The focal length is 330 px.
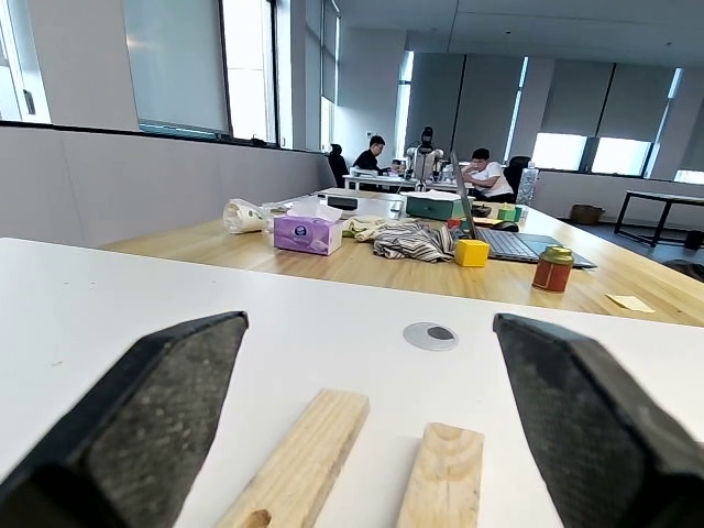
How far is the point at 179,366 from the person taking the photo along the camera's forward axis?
0.216ft

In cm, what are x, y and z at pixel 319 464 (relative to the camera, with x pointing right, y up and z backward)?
(-2.4, -9.6, -18.3)

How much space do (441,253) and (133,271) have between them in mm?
533

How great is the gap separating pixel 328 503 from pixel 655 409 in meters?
0.17

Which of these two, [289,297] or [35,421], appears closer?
[35,421]

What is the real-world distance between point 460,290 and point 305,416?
0.38m

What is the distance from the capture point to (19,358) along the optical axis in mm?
274

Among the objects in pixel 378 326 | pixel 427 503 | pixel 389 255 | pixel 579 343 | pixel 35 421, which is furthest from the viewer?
pixel 389 255

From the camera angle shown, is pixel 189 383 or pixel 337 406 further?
pixel 337 406

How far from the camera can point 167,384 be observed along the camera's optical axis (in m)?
0.06

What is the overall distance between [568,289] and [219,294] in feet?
1.76

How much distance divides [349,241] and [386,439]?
0.60 metres

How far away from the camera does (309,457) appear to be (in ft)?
0.61

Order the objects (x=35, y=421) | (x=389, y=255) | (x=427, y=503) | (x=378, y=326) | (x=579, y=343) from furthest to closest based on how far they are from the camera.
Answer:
(x=389, y=255) → (x=378, y=326) → (x=35, y=421) → (x=427, y=503) → (x=579, y=343)

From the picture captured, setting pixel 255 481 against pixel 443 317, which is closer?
pixel 255 481

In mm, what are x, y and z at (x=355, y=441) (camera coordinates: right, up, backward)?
(-4, -99, -217)

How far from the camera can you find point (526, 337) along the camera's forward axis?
0.08 meters

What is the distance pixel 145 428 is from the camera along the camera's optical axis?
57mm

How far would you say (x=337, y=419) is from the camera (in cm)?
21.5

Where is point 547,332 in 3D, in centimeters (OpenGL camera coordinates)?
(4.1, -1.0, -7.5)

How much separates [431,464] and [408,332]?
0.18 m

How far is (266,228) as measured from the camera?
31.64 inches

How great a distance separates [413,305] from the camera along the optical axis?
42.0 centimetres
